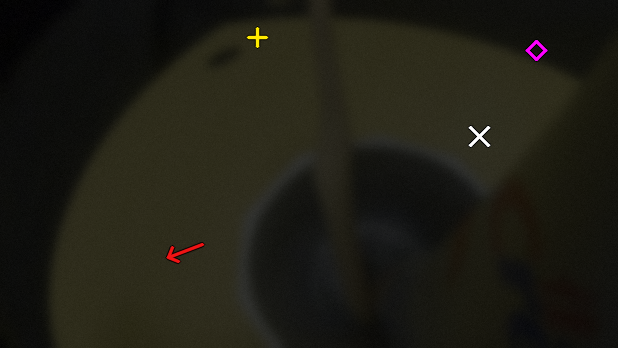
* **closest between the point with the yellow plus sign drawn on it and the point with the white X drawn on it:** The point with the white X drawn on it.
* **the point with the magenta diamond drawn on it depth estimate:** 0.277 m.
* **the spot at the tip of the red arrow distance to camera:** 0.200 m.
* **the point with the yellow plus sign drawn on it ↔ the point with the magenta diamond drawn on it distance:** 0.443 m.
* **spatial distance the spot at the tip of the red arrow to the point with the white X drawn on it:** 0.293 m.
